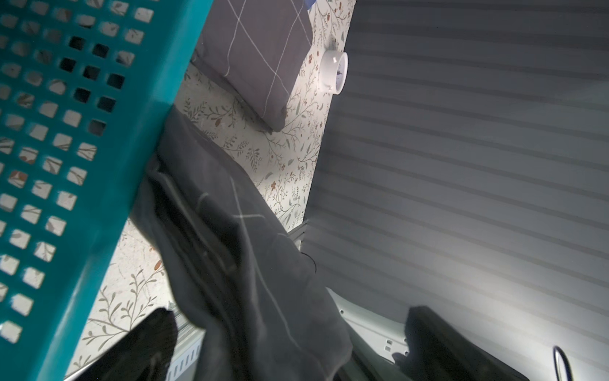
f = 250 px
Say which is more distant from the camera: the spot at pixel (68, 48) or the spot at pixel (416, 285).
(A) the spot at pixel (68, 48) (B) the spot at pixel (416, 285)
B

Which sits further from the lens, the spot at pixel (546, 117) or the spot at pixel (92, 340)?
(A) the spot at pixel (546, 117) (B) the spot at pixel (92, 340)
A

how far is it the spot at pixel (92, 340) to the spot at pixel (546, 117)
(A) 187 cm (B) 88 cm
B

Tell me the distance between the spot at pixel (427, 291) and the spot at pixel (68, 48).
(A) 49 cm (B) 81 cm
B

